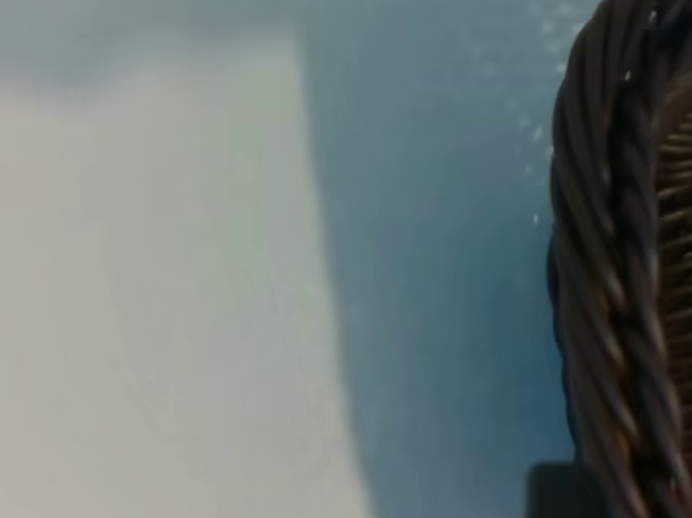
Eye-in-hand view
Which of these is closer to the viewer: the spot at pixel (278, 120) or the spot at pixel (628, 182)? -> The spot at pixel (628, 182).
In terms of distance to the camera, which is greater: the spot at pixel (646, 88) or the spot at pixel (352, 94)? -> The spot at pixel (352, 94).
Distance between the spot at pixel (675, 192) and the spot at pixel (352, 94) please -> 0.066 meters.
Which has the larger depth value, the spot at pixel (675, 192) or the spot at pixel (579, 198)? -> The spot at pixel (675, 192).
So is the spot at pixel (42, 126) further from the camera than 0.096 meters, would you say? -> Yes.
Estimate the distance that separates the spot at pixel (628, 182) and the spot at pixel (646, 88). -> 0.013 meters.
